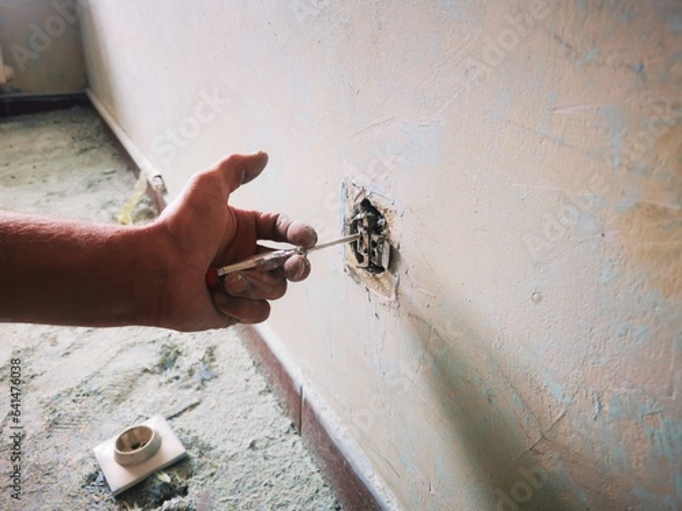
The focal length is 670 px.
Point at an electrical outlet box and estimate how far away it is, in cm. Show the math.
Position in the image: (371, 240)
Opposite edges: (360, 186), (382, 297)
Span in pixels = √((382 − 360)² + (297 − 186)²) = 113 px
Real span ≈ 9.0 cm
Distance = focal length × real span ÷ span in pixels = 670 × 9.0 ÷ 113 = 53.4 cm
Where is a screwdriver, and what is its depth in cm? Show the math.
Position in the image: (270, 259)
Opposite edges: (206, 277), (359, 235)
Span in pixels = √((359 − 206)² + (277 − 235)²) = 159 px
Real span ≈ 12.4 cm
Distance = focal length × real span ÷ span in pixels = 670 × 12.4 ÷ 159 = 52.3 cm
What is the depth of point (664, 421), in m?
0.352
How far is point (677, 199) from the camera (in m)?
0.330
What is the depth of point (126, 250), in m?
0.510
